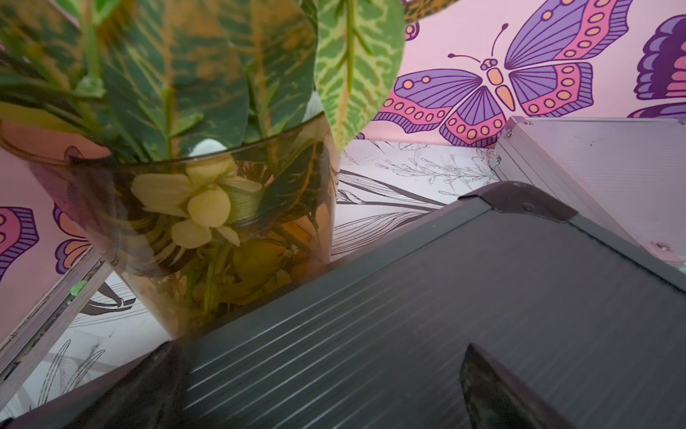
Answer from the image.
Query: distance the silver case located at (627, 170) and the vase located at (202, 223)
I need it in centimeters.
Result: About 37.2 cm, straight-line.
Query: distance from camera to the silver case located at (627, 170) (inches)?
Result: Approximately 11.2 in.
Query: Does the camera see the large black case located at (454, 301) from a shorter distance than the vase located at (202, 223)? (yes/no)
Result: no
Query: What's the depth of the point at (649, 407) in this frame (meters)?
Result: That's 0.110 m.
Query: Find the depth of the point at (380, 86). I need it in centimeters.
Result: I'd estimate 8.6 cm.
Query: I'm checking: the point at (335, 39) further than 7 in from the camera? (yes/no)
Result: no
